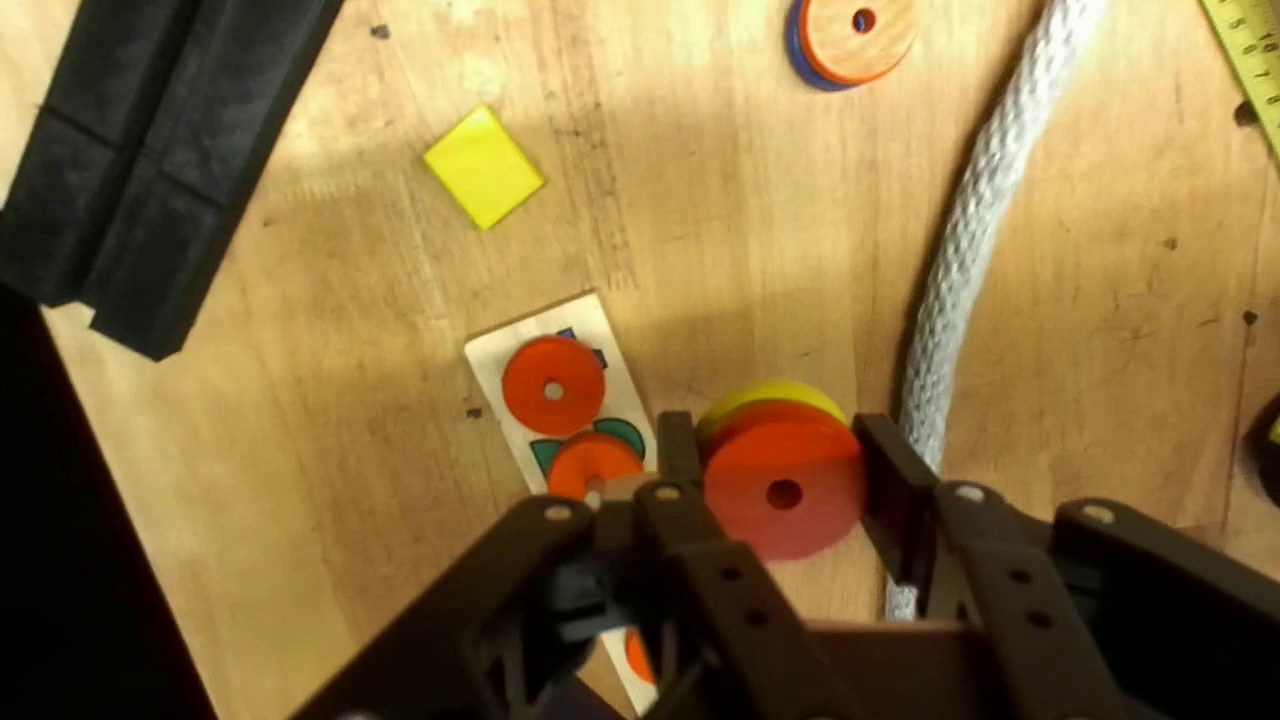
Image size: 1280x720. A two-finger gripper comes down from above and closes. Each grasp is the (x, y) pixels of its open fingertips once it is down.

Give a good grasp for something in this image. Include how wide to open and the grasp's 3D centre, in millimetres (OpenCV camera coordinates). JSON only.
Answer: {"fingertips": [[434, 212], [544, 123]], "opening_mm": 51, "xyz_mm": [-55, -69, 260]}

